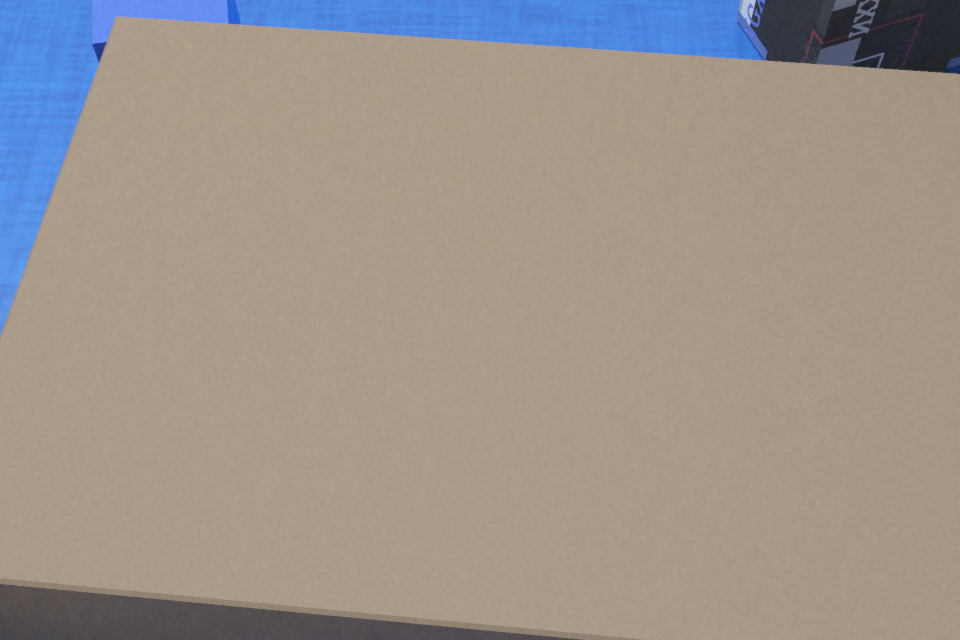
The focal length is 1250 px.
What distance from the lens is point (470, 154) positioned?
0.922 ft

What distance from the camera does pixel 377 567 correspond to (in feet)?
0.748

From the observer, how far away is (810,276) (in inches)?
10.34

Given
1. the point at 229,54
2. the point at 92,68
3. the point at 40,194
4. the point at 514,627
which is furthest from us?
the point at 92,68

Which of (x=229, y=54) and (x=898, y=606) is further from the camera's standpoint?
(x=229, y=54)

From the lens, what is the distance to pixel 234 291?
26.1cm

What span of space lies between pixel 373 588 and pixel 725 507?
6.7 centimetres

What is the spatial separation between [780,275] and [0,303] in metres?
0.193

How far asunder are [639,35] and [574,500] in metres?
0.181

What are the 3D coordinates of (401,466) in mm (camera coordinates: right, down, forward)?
(-15, 28, 239)

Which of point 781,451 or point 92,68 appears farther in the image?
point 92,68

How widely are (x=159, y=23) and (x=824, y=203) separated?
0.533 feet

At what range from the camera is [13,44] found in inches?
14.50

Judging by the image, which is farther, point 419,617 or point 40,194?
point 40,194

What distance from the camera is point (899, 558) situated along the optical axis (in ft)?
0.750

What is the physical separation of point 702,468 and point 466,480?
4.5 centimetres

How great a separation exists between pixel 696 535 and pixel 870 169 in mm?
99

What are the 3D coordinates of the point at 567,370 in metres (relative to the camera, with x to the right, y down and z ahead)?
(0.017, 0.010, 0.251)

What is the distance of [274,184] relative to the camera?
0.277 metres

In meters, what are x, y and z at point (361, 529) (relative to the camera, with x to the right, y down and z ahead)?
(-0.022, 0.039, 0.232)

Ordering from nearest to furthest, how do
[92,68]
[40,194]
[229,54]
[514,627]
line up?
[514,627], [229,54], [40,194], [92,68]

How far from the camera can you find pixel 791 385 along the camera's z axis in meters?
0.248

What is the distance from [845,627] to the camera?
0.222 m
